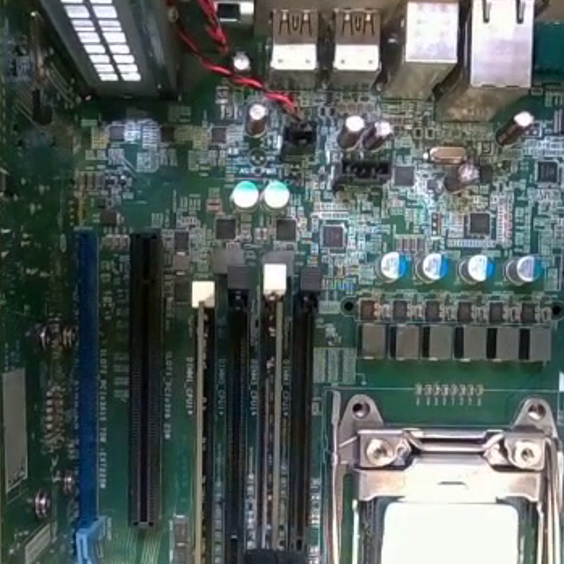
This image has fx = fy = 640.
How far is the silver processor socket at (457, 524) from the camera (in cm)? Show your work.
True span ≈ 7.5 cm
Opposite edges: (325, 522), (559, 527)
Apparent span = √((559 - 325)² + (527 - 522)²) = 234 px
Depth = focal length × true span / apparent span = 640 × 7.5 / 234 = 20.5 cm
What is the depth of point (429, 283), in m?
0.199
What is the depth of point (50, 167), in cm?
16.0
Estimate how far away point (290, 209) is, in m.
0.198
